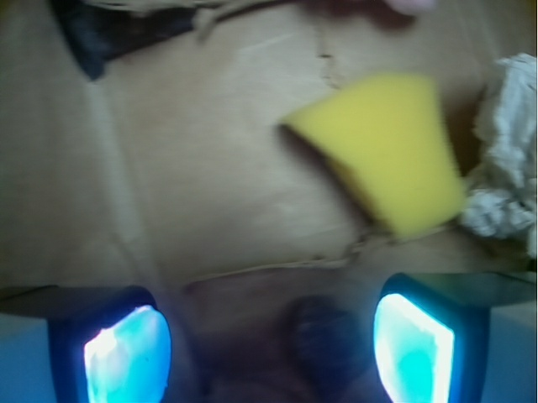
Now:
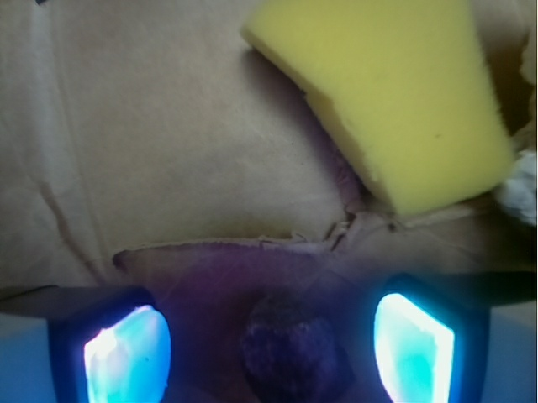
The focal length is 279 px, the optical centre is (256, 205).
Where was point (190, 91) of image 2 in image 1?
[237, 157]
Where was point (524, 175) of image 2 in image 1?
[475, 206]
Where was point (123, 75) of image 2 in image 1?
[181, 145]
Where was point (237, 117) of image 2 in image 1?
[274, 174]
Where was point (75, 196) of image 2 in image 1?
[142, 242]
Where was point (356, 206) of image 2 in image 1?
[366, 231]
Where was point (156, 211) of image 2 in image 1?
[214, 248]
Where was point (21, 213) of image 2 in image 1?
[99, 261]
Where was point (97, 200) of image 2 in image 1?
[163, 244]
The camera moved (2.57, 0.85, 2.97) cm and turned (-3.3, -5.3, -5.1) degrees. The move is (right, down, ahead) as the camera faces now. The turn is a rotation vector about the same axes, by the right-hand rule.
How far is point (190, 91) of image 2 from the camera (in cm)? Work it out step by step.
Same point in image 1: (237, 157)
Lens distortion: small
With the camera's turn undone = (237, 157) rotated by (3.3, 5.3, 5.1) degrees = (268, 140)
Disparity in x = 268 - 190 = 78 px
Pixels from centre = 268 - 256 = 12 px
Depth = (focal length * move right - pixels from centre * move ahead) / disparity = (279 * 2.57 - 12 * 2.97) / 78 = (717.03 - 35.64) / 78 = 681.39 / 78 = 8.7 cm
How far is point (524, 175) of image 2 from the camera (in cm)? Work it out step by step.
Same point in image 1: (475, 206)
Lens distortion: too large to triangulate
Estimated depth: about 5.1 cm
